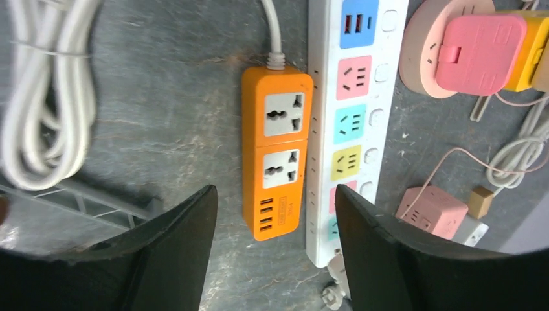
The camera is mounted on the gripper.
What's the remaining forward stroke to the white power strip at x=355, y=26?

13.1 centimetres from the fingertips.

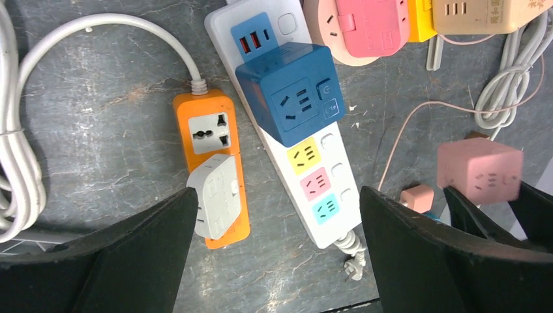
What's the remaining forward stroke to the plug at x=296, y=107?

7.9 centimetres from the fingertips.

